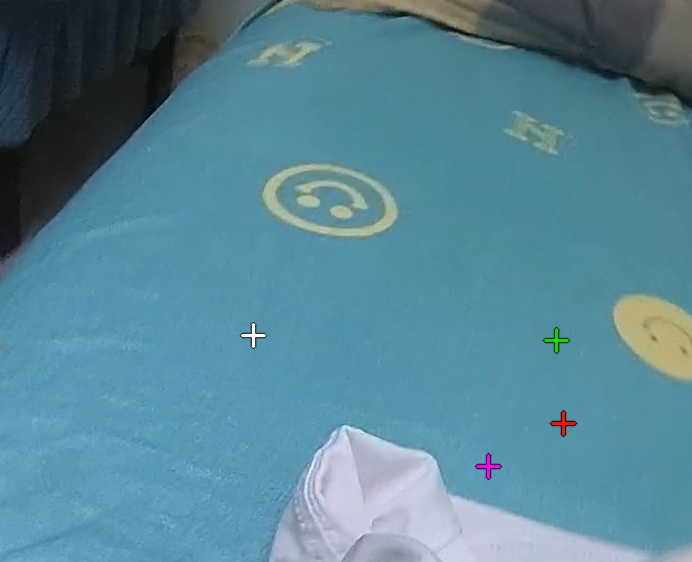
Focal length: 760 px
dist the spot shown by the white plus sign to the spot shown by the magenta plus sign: 11.5 cm.
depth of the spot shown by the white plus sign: 32.7 cm.
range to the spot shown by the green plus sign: 36.8 cm.
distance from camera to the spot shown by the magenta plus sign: 29.6 cm.
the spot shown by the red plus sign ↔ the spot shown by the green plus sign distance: 5.6 cm.
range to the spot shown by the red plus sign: 32.4 cm.
